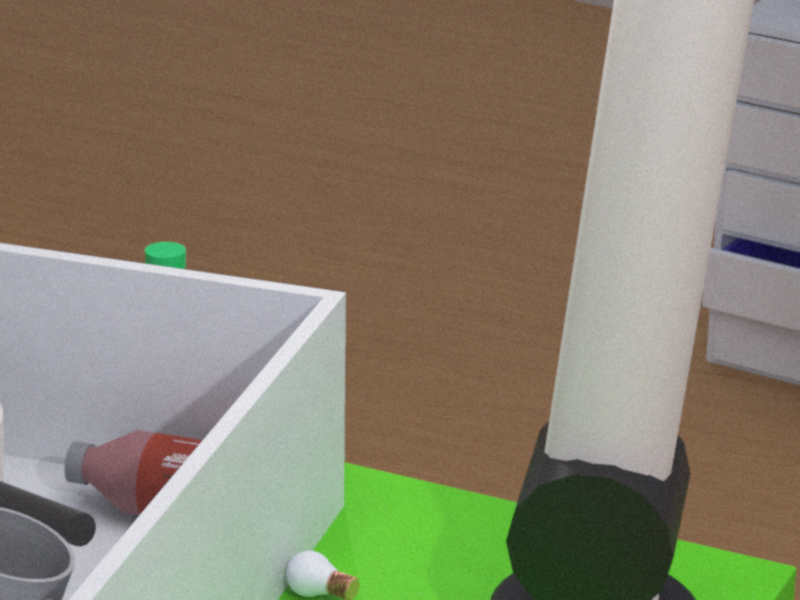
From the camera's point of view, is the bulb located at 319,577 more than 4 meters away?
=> Nope.
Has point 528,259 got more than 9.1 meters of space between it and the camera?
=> Nope.
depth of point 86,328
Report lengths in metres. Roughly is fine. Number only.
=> 2.0
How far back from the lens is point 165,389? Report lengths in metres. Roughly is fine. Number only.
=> 2.0
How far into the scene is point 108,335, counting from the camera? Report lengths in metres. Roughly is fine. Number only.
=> 2.0
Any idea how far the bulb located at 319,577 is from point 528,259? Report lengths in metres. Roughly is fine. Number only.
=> 2.3
